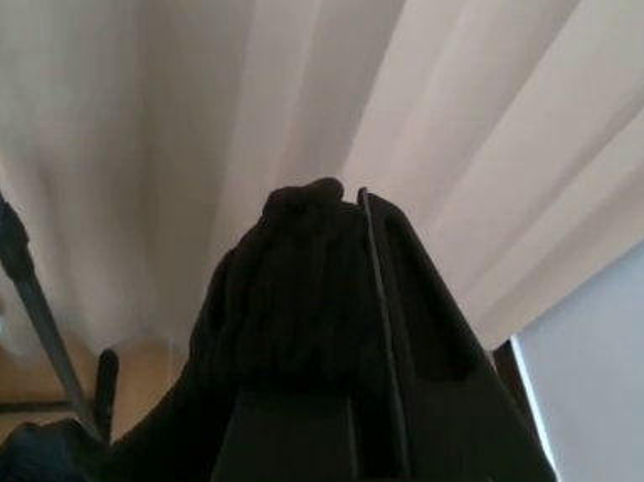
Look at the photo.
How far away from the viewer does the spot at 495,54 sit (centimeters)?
The depth is 60.5 cm.
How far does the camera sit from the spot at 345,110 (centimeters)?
Roughly 66.5 cm from the viewpoint.
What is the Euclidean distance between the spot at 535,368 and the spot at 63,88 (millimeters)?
About 989 mm apart.
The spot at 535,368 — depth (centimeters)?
Looks like 111.3 cm.
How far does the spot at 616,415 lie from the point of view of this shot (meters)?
0.939 m, roughly.
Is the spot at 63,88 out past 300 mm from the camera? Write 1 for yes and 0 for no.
1
